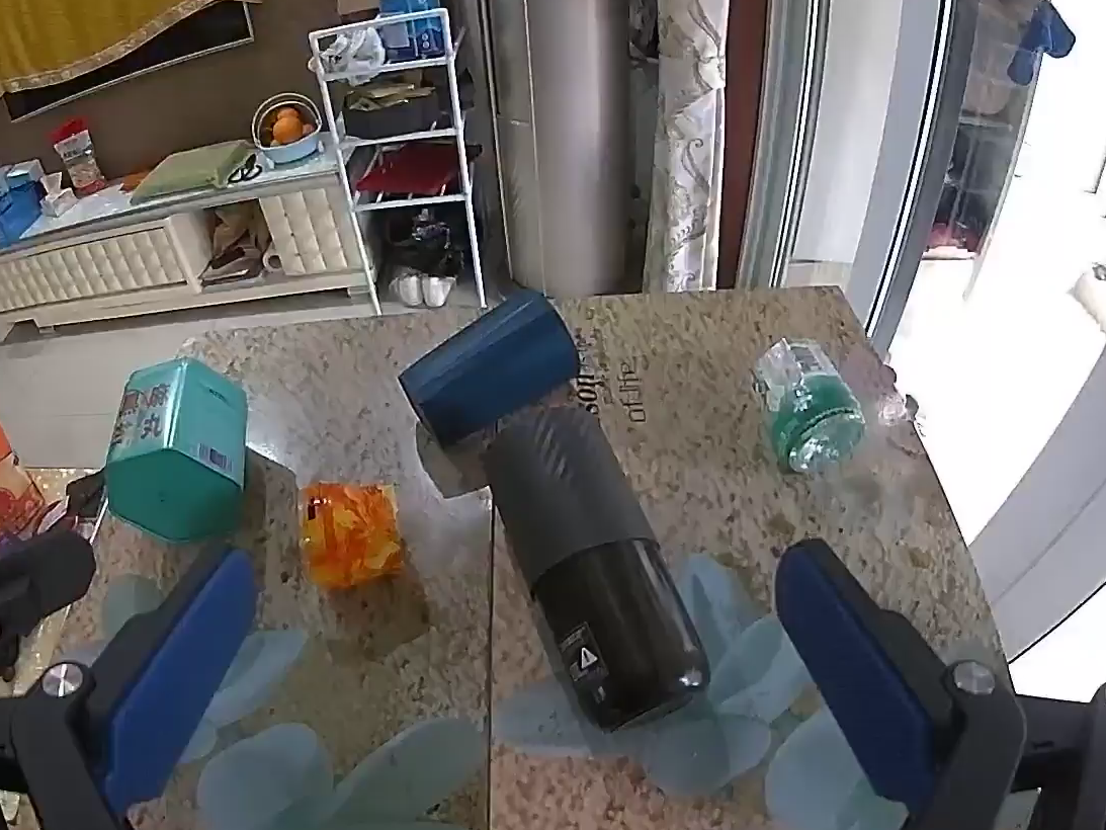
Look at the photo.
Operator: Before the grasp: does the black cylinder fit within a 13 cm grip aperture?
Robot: yes
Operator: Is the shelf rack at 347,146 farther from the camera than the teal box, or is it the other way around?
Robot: the shelf rack
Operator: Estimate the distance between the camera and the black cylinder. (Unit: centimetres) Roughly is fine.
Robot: ~27 cm
